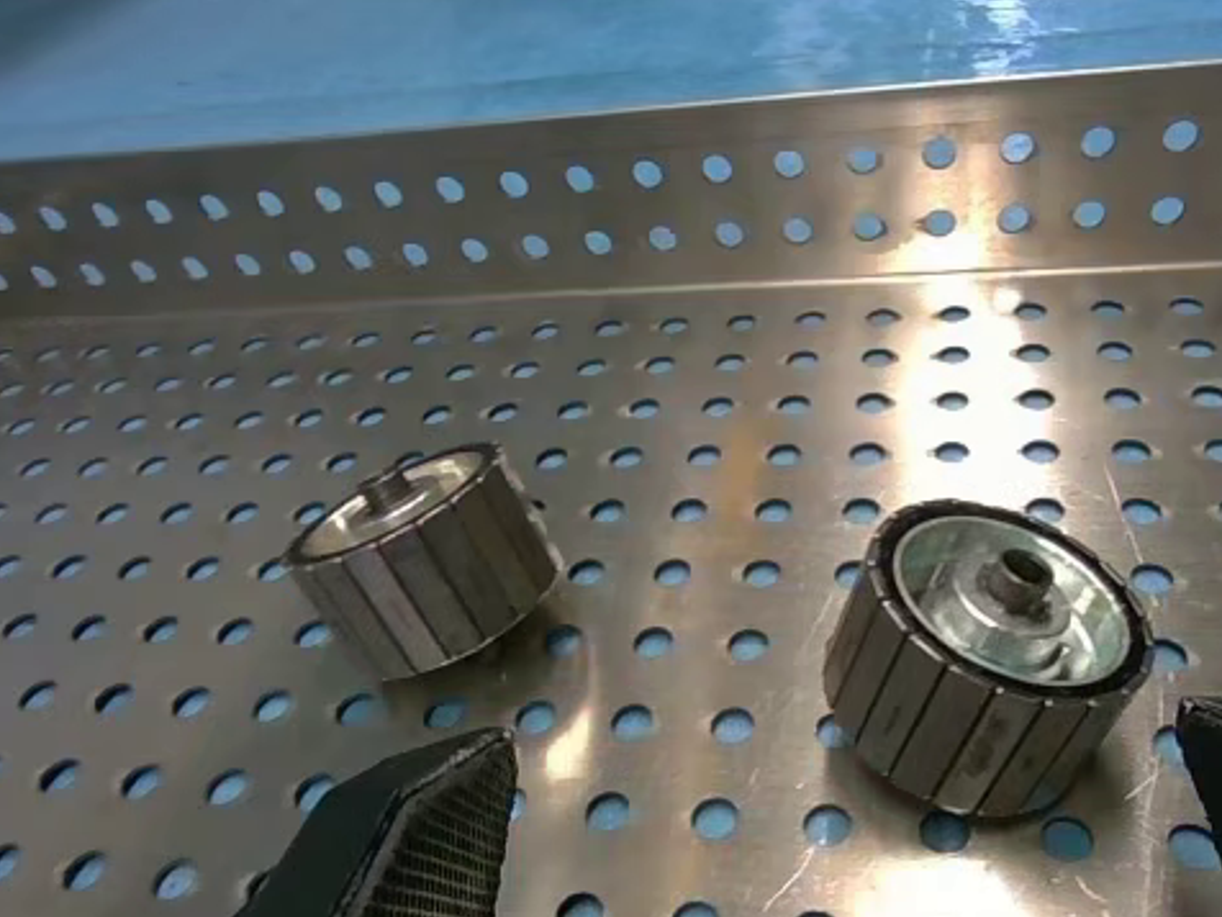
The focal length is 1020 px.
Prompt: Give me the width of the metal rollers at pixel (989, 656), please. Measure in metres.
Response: about 0.035 m

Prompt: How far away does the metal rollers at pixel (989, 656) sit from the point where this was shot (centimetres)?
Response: about 11.8 cm

